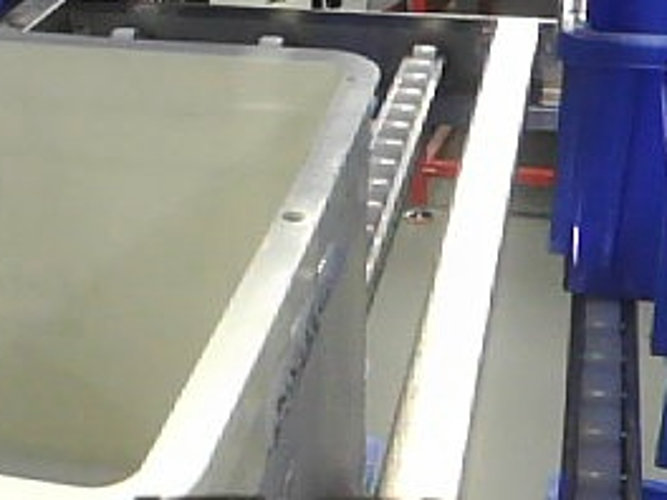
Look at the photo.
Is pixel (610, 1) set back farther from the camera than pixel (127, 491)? Yep
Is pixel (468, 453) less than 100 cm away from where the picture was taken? Yep
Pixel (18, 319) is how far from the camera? 59.8 cm
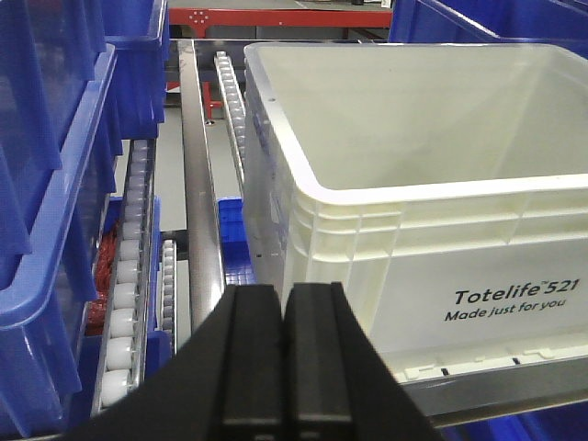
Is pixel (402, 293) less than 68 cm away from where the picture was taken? Yep
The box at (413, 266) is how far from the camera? 32.1 cm
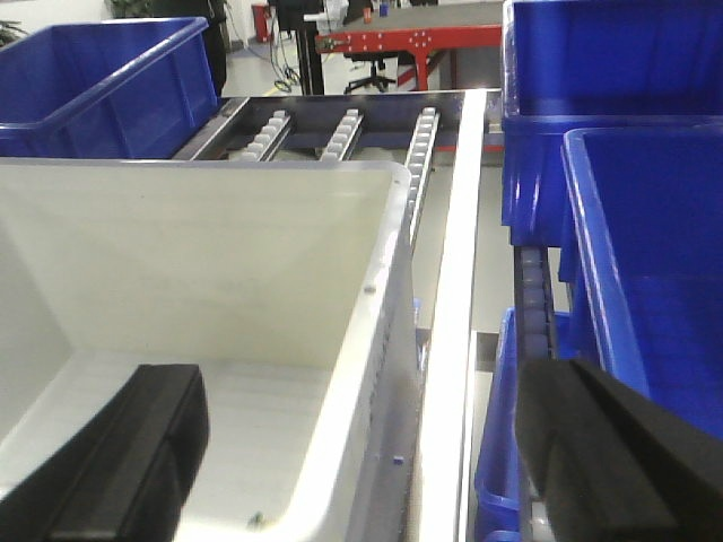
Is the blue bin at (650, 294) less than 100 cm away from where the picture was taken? Yep
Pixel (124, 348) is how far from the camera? 58.5 cm
